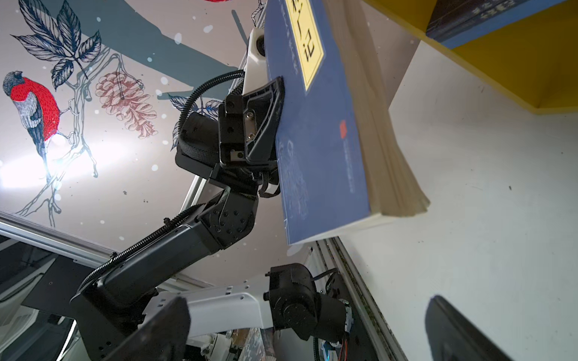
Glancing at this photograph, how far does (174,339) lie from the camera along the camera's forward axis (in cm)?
9.1

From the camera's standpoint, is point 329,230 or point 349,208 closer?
point 349,208

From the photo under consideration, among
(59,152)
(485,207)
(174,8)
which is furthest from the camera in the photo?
(59,152)

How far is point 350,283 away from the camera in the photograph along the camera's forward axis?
1.601ft

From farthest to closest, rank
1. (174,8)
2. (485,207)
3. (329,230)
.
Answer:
(174,8), (485,207), (329,230)

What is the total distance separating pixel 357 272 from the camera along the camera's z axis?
1.601ft

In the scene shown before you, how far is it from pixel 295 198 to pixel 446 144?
314 mm

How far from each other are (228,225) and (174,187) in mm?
432

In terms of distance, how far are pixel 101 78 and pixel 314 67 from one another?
0.716 m

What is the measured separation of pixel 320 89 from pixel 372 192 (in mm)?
63

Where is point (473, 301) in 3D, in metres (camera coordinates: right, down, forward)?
(0.193, 0.117, 0.257)

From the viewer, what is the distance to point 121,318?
38.5cm

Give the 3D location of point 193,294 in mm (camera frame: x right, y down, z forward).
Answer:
(-151, 170, 430)

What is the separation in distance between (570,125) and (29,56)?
0.989 meters

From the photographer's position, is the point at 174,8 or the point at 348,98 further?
the point at 174,8

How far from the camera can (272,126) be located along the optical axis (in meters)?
0.218

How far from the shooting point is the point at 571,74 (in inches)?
8.74

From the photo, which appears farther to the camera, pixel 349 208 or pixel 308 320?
pixel 308 320

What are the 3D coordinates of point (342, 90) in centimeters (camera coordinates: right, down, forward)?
(2.4, -3.7, 10.7)

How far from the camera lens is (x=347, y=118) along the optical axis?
0.343ft

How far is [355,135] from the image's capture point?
0.325 feet

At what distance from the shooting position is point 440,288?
0.299 meters

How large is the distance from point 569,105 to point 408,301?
273 millimetres
